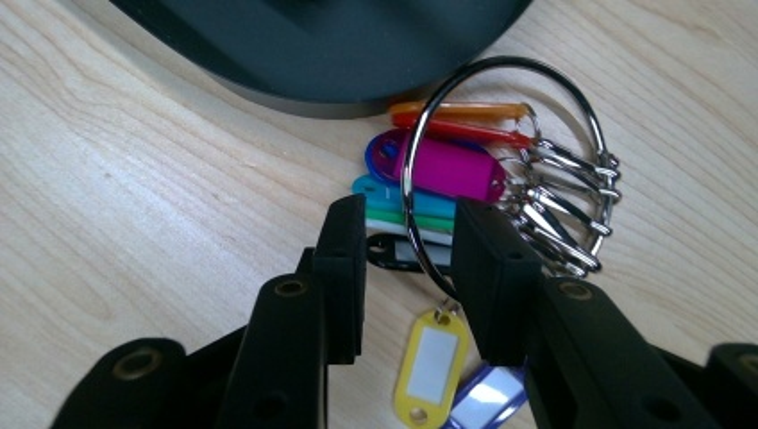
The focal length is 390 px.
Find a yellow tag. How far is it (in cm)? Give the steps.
Location: (438, 344)
Edge pixels: (403, 361), (458, 377)
Apparent size = sqrt((458 - 403)^2 + (377 - 361)^2) = 57 px
Physical size ≈ 2.2 cm
Distance = focal length * physical size / apparent size = 390 * 2.2 / 57 = 15.1 cm
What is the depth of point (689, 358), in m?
0.16
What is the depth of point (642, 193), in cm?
15.3
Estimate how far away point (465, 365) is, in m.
0.15
